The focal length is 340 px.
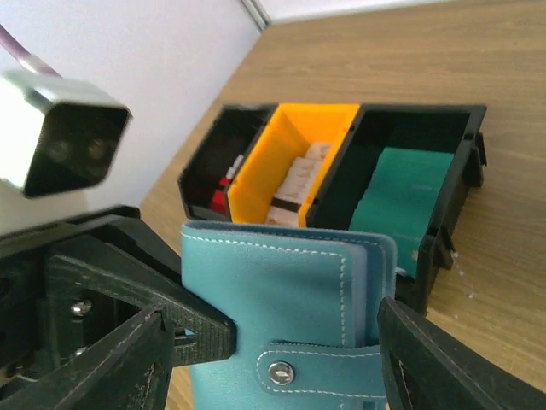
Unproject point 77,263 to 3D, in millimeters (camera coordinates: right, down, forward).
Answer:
(-76, 22, 128)

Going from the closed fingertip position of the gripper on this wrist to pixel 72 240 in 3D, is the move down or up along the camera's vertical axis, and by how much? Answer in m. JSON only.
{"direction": "up", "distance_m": 0.019}

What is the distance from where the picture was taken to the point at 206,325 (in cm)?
12.8

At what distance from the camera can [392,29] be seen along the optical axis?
515 mm

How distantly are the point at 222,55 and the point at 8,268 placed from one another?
0.74 meters

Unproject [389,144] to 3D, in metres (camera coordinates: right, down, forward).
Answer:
(0.132, -0.071, 0.382)

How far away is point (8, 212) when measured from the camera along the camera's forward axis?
0.14 m

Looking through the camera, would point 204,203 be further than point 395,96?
Yes

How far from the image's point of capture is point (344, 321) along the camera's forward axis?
11.3 cm

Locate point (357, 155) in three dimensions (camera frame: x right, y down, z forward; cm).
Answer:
(8.9, -5.5, 35.6)

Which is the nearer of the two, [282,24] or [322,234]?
[322,234]

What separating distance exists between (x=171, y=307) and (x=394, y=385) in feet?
0.27

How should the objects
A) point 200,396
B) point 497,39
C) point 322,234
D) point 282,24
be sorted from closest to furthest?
1. point 322,234
2. point 200,396
3. point 497,39
4. point 282,24

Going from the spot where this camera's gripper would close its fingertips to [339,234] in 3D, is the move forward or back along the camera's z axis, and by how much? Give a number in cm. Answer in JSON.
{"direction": "forward", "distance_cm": 2.1}

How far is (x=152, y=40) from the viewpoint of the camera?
0.65 meters

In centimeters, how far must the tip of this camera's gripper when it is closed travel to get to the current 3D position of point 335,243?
3.2

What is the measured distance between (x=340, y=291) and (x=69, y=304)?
107mm

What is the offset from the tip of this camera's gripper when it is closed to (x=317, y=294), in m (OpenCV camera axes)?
(0.014, -0.003, 0.018)

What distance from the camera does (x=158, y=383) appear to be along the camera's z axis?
8.8 centimetres

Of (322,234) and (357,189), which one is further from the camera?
(357,189)

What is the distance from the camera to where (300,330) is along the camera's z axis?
119 millimetres

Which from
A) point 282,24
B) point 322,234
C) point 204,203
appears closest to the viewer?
point 322,234

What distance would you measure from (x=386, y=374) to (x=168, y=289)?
0.09m

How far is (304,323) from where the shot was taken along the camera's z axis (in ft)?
0.39

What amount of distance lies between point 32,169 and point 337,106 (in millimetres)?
326

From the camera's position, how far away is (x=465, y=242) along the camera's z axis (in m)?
0.31
